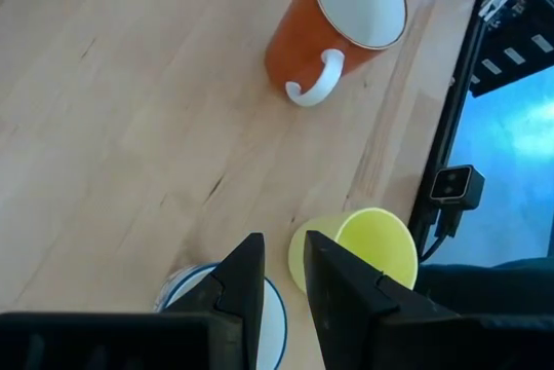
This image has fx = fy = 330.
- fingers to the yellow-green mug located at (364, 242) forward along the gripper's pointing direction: 18cm.
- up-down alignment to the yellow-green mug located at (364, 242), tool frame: 10cm down.
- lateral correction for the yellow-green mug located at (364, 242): 10cm right.
